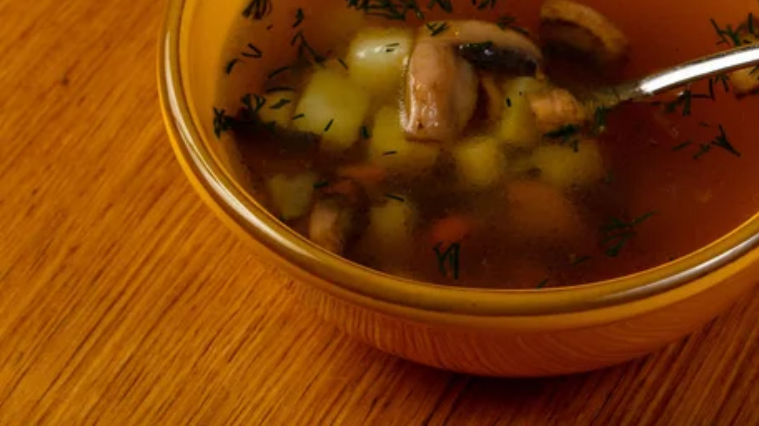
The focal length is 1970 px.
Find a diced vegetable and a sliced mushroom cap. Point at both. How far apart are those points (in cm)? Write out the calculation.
Diced vegetable: at (332, 108), depth ~ 41.0 cm
Sliced mushroom cap: at (488, 37), depth ~ 41.8 cm
Difference across the image ~ 3.6 cm
Depth difference = 41.8 - 41.0 = 0.8 cm
Straight-line distance = sqrt(difference across the image**2 + depth difference**2) = sqrt(3.6**2 + 0.8**2) = 3.7 cm
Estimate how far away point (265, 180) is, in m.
0.40
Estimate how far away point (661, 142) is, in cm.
40.9
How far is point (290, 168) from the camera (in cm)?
40.1
